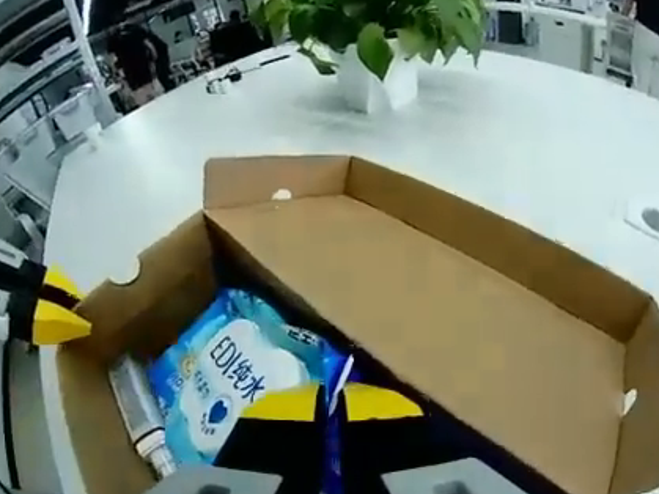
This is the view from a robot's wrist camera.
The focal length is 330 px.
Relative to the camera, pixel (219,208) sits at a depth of 24.7 cm.
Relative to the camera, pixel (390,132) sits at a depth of 46.2 cm.
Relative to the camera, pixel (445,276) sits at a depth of 20.6 cm.
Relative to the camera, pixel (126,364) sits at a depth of 21.7 cm.
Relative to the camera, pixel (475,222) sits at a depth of 23.5 cm.
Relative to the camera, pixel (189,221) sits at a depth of 23.2 cm.
